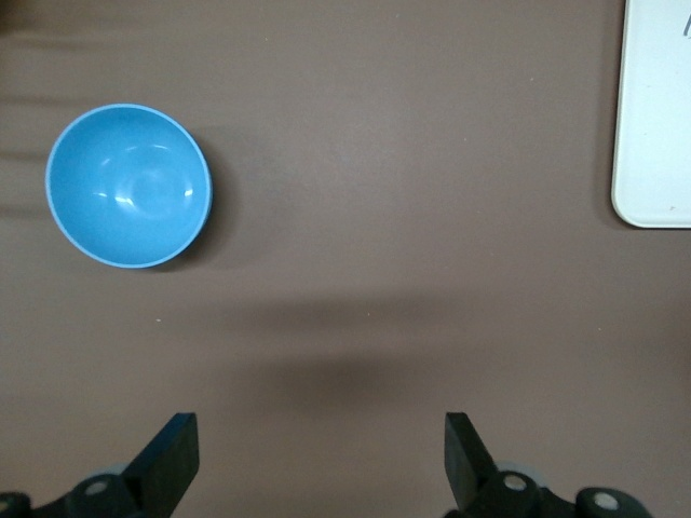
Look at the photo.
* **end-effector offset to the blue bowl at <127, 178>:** left by 19 cm, up by 12 cm and forward by 22 cm
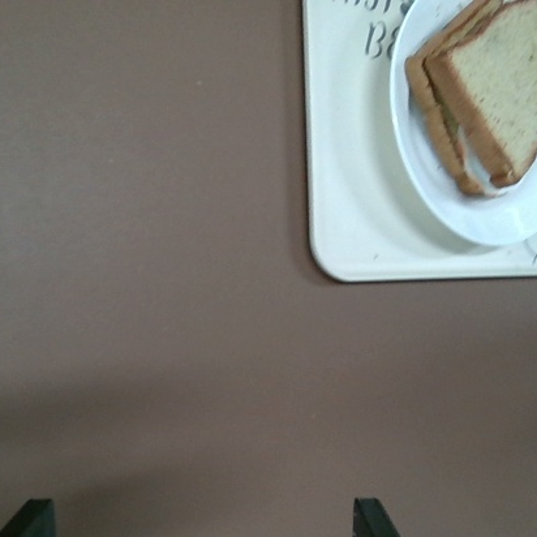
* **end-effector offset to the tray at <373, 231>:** right by 12 cm, up by 11 cm and forward by 25 cm
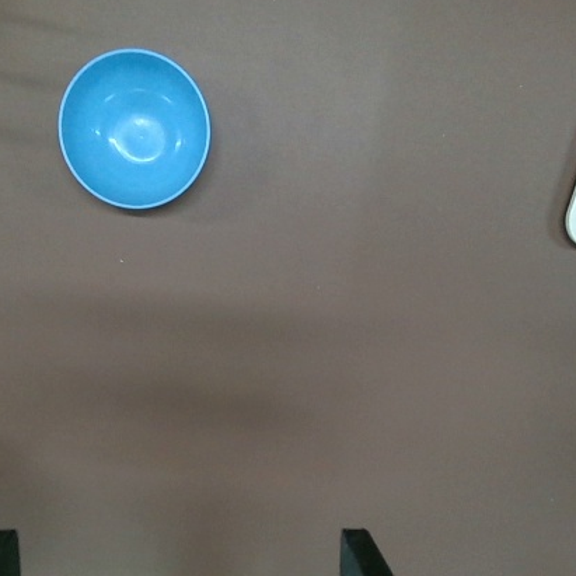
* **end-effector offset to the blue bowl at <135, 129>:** left by 7 cm, up by 23 cm and forward by 37 cm
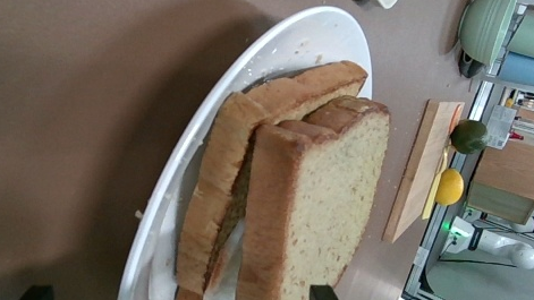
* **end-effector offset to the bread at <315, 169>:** right by 5 cm, up by 5 cm and forward by 1 cm
